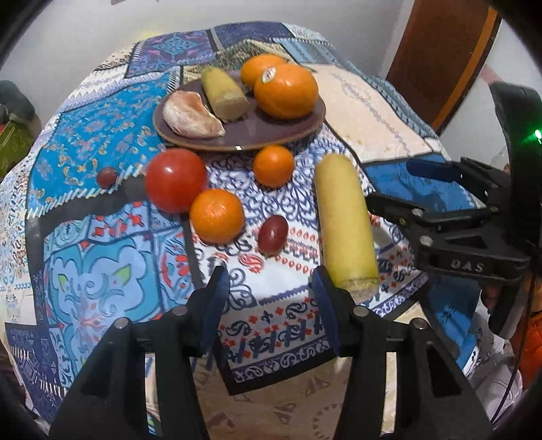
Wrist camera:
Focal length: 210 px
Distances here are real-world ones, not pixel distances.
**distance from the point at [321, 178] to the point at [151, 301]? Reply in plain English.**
I'd say 15.1 centimetres.

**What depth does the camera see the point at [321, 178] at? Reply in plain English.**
Roughly 15.0 centimetres.

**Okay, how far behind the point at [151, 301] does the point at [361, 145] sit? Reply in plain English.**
Approximately 9.5 centimetres.

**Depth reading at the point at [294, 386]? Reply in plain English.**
Somewhere near 9.2 centimetres.

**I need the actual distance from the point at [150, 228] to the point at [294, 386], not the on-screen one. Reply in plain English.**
It comes to 14.7 centimetres.

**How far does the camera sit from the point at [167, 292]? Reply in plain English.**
Estimated at 12.0 centimetres.

